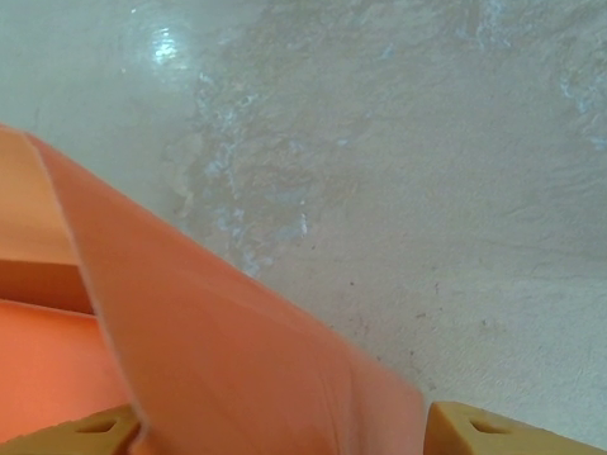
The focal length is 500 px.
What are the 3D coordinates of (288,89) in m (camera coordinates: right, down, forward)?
(-0.008, -0.075, 0.275)

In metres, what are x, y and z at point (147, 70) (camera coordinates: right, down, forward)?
(-0.097, -0.097, 0.310)

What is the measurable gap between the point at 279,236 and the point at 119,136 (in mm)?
127

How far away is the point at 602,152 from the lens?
21.8 cm

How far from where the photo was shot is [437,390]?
21.6 cm

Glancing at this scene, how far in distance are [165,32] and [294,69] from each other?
0.10 meters

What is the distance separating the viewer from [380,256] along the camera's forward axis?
238 millimetres

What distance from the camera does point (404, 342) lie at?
22.5 cm

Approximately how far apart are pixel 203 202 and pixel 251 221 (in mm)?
32

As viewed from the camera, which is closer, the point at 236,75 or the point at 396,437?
the point at 396,437

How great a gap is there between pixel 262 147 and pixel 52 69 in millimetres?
176

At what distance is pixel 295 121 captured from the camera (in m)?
0.27

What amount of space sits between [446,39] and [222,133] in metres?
0.13

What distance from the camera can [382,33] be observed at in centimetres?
26.5

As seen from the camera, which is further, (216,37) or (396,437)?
(216,37)

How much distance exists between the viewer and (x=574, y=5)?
237 mm

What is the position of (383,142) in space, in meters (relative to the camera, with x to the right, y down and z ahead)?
(0.040, -0.042, 0.251)

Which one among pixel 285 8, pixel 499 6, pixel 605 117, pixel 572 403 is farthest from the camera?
pixel 285 8

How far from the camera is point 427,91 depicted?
250 millimetres

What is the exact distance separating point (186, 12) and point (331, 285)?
0.642ft

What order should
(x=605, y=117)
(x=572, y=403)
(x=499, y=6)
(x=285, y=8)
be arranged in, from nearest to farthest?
(x=572, y=403) < (x=605, y=117) < (x=499, y=6) < (x=285, y=8)

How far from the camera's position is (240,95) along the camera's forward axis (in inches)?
11.19

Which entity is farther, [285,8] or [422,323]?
[285,8]
